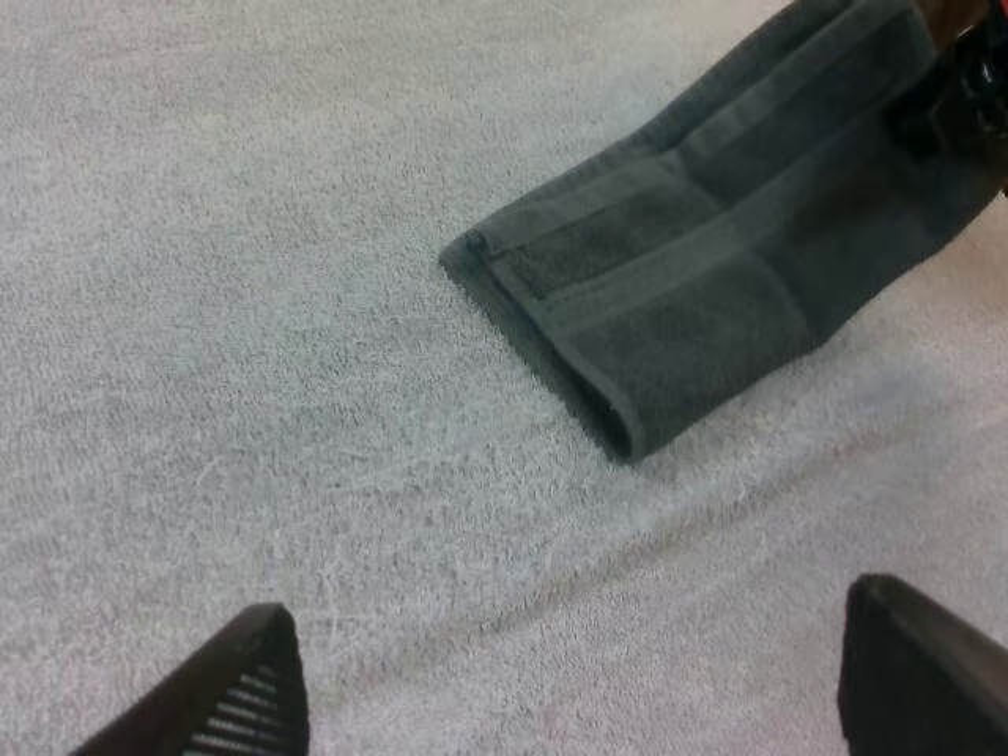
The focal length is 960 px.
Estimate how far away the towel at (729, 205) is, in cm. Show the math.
Physical size: about 14.6 cm
Endpoints: (665, 112), (824, 341)
Size in the image = sqrt((824 - 665)^2 + (341 - 112)^2) = 279 px
Depth = focal length * physical size / size in the image = 960 * 14.6 / 279 = 50.2 cm
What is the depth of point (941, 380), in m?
0.52
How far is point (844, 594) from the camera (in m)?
0.43
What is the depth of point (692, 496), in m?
0.43
